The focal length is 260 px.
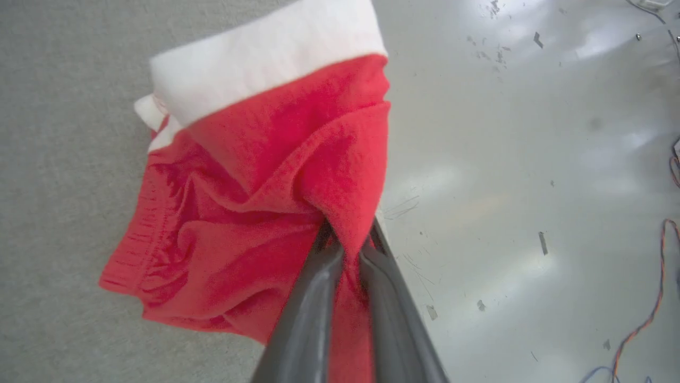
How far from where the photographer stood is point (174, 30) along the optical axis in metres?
0.164

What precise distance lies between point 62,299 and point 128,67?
132 millimetres

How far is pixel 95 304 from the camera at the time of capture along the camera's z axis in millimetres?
133

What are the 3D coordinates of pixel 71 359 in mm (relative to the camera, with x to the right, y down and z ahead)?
(-139, 88, 127)

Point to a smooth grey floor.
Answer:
[505, 160]

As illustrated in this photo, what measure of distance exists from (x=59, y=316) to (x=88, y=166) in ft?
0.259

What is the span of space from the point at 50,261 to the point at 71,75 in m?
0.101

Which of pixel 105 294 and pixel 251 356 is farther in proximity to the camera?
pixel 251 356

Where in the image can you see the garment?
(249, 176)

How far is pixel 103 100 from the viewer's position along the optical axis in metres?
0.143

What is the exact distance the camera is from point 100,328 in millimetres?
133

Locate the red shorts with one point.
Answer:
[249, 202]

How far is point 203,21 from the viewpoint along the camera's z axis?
0.173 m

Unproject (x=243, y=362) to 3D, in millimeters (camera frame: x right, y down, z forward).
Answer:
(-61, 108, 163)

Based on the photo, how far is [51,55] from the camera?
13.4 centimetres

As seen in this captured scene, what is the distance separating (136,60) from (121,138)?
0.049 m

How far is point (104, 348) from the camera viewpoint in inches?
5.24

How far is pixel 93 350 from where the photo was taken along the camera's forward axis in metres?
0.131

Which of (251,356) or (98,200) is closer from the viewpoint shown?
(98,200)
